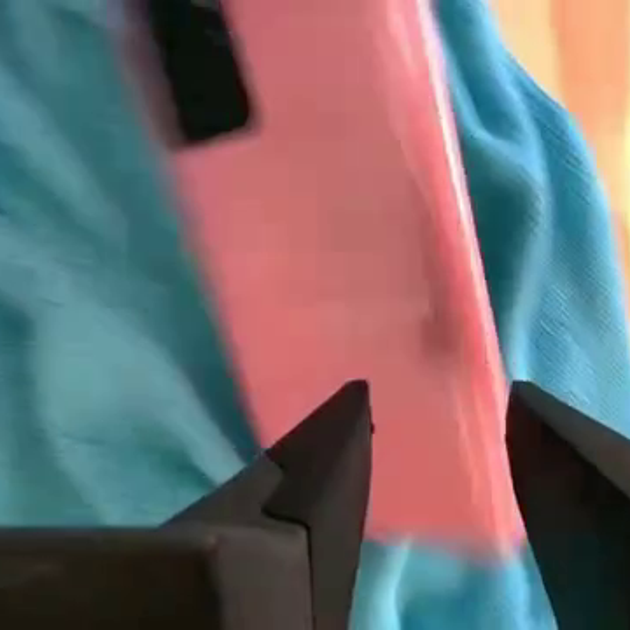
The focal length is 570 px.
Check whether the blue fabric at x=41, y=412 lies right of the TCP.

no

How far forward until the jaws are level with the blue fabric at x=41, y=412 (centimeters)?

roughly 3.0 cm

